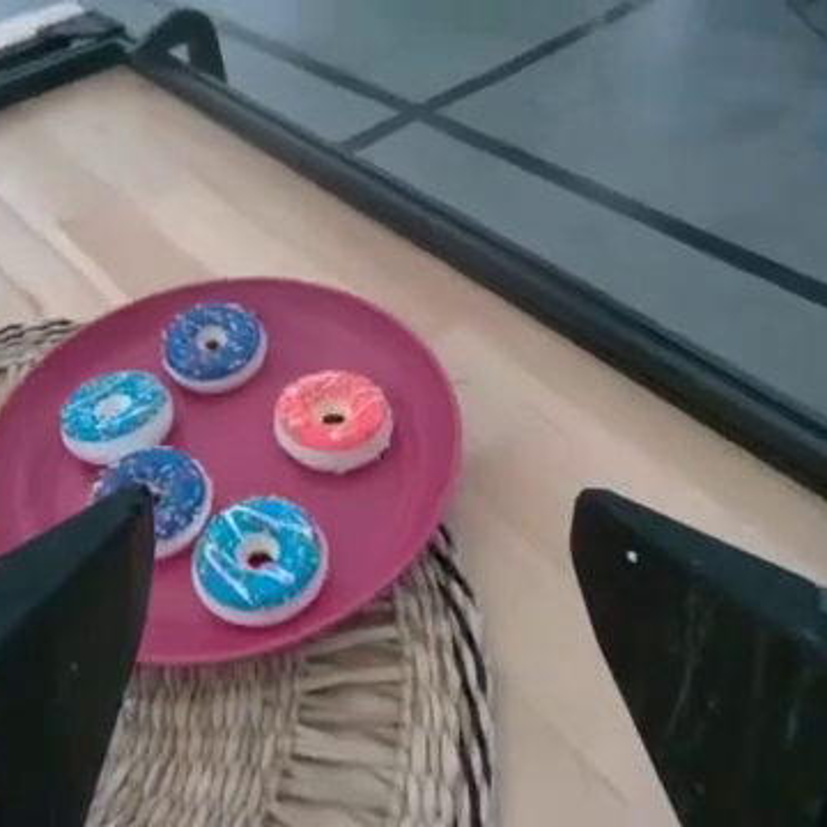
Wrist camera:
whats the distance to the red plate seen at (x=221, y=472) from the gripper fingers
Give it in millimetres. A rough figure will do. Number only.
215

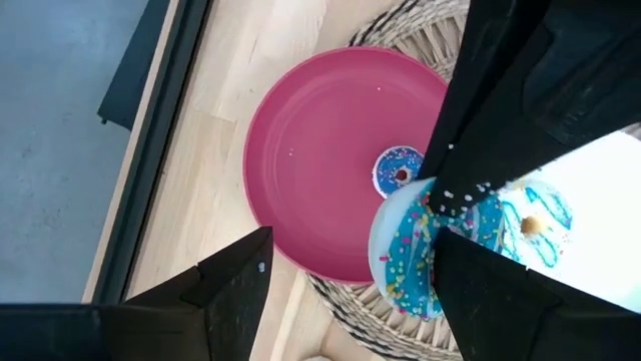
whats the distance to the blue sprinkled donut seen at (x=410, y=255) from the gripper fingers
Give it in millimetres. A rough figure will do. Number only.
19

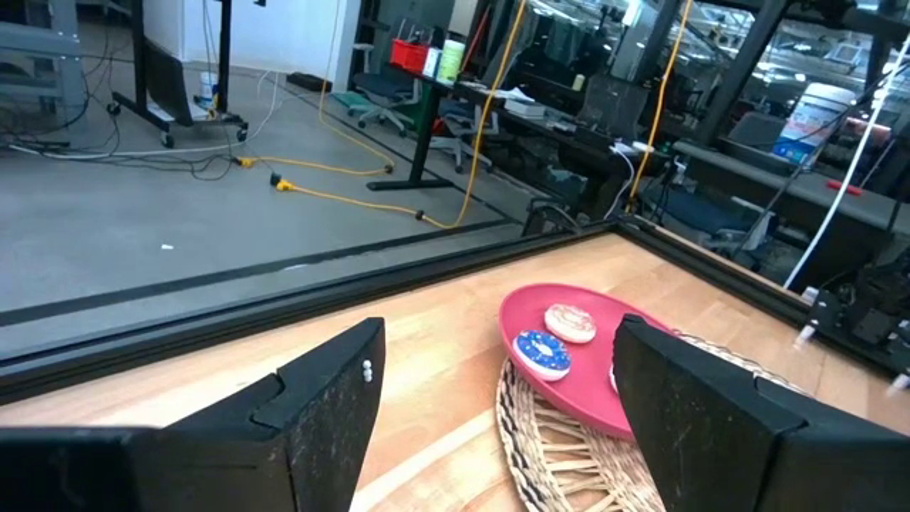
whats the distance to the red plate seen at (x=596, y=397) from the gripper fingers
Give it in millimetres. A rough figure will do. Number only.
295

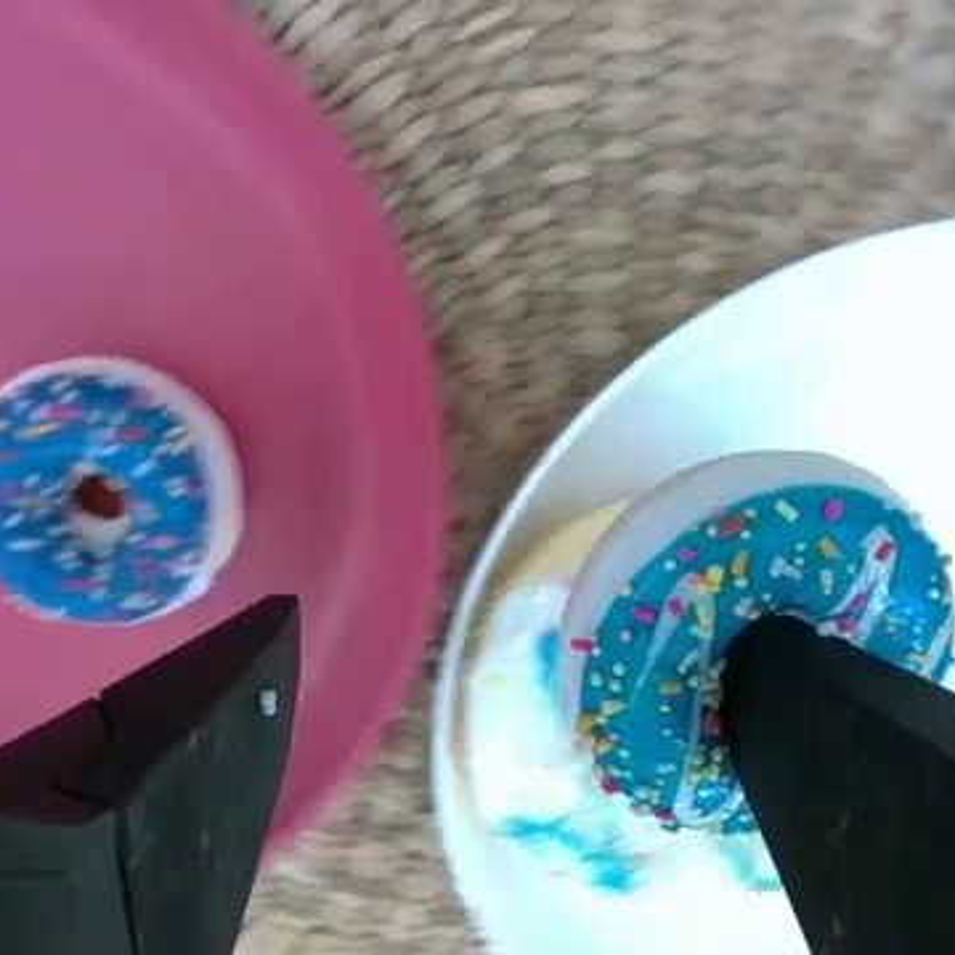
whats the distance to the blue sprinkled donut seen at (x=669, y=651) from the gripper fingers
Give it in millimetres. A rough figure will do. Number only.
21

